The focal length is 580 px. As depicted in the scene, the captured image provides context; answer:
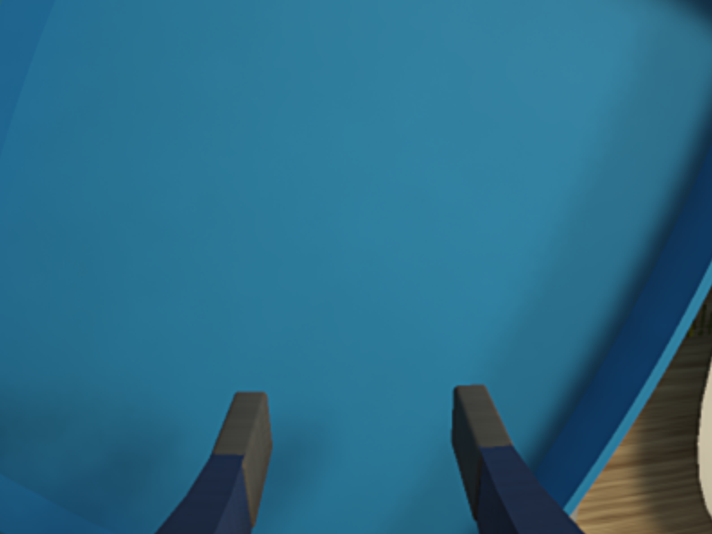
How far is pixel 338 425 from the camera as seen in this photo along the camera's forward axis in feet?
0.683

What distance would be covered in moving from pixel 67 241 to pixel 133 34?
7.7cm

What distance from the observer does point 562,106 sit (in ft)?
0.595

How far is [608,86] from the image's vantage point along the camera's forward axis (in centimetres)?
17.9

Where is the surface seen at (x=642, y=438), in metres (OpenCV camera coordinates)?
(0.118, 0.070, 0.213)

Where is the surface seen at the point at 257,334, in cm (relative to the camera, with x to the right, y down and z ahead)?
(-3.4, 2.3, 20.0)

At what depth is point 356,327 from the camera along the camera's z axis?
199mm

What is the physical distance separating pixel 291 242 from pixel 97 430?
0.111m

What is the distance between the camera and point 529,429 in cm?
20.8

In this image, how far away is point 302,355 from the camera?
20.2 cm

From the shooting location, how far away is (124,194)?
18.9 cm

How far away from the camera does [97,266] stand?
0.640 feet
